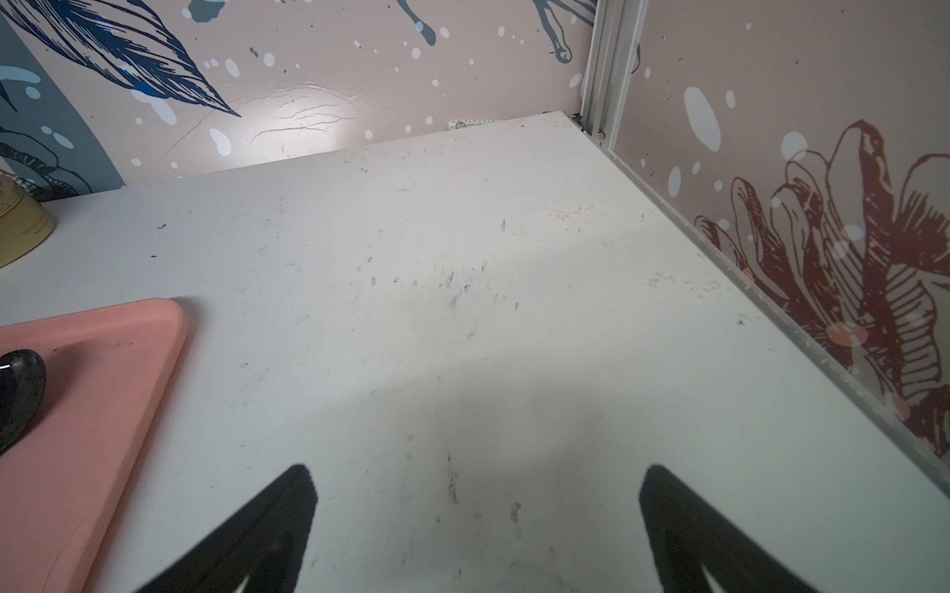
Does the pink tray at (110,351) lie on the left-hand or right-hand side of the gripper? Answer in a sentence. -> Measured against the claw, the pink tray at (110,351) lies left.
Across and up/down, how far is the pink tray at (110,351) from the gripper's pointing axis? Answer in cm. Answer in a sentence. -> In the gripper frame, pointing the fingers straight at the pink tray at (110,351) calls for a shift of 24.9 centimeters to the left and 4.5 centimeters down.
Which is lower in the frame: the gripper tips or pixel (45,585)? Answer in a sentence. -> In the frame, pixel (45,585) appears lower than the gripper tips.
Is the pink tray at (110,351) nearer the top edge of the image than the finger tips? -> Yes.
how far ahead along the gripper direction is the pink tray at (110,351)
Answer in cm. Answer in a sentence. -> To be level with the pink tray at (110,351), the gripper must still advance 12.0 centimeters.
